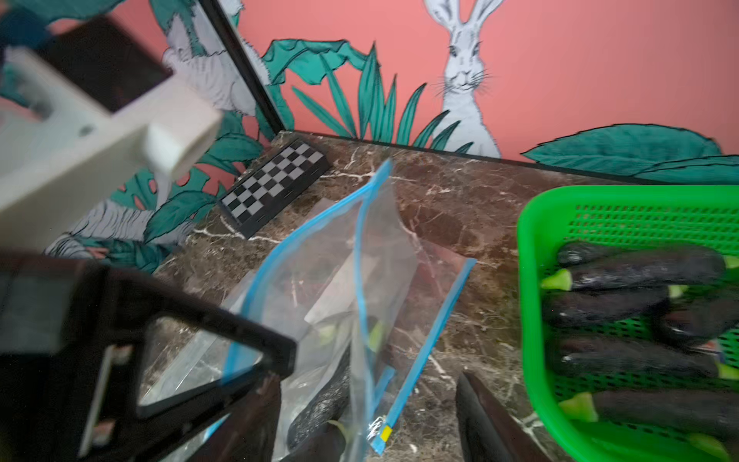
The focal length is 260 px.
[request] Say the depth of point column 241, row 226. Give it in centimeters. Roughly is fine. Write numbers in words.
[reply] Fifty-two centimetres
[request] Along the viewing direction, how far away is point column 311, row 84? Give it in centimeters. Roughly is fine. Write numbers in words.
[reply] Sixty-one centimetres
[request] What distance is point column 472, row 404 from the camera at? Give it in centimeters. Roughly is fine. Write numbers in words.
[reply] Eight centimetres
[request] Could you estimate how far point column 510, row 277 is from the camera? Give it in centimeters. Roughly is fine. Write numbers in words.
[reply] Thirty-seven centimetres
